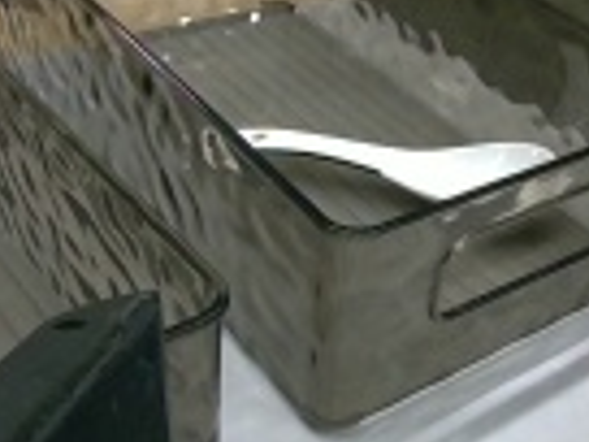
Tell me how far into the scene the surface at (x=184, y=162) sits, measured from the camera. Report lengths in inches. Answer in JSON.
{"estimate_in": 11.6}
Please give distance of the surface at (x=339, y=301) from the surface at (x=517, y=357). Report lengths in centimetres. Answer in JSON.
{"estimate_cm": 9.2}
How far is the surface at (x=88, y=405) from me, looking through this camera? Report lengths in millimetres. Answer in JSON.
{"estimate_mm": 80}
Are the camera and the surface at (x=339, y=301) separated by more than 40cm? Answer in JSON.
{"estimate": false}
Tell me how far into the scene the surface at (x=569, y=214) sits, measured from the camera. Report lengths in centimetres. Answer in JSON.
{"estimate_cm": 36.7}
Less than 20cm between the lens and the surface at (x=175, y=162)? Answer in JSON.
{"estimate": false}
